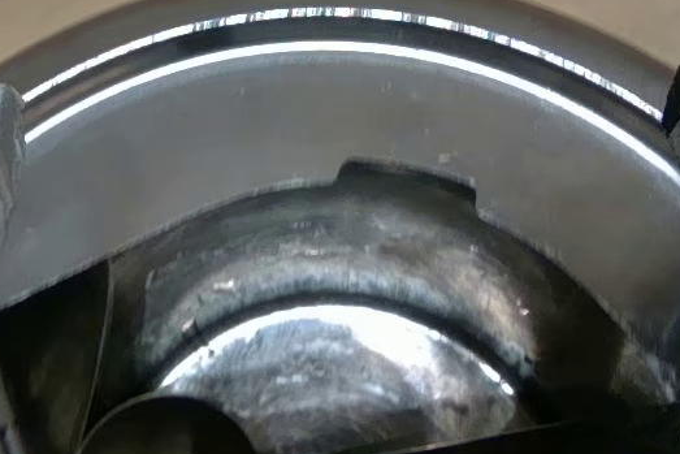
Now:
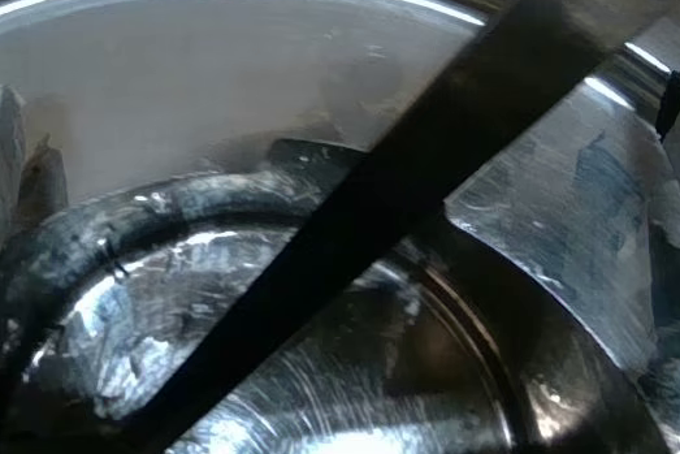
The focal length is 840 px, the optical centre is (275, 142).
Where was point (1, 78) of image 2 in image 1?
[158, 137]
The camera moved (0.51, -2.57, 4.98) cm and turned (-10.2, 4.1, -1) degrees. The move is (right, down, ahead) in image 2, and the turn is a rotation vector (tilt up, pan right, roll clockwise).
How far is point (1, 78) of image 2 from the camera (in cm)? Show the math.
Match in image 1: (158, 137)
Lens distortion: small
Corrected for the turn = (158, 137) rotated by (10.2, -4.1, 1) degrees = (95, -18)
Disparity in y = -18 − 78 = -96 px
Pixels from centre = -18 − 142 = -160 px
Depth = (focal length × move down − pixels from centre × move ahead) ÷ disparity = (840 × (-2.57) − (-160) × 4.98) ÷ (-96) = (-2158.8 − (-796.8)) ÷ (-96) = -1362 ÷ (-96) = 14.2 cm
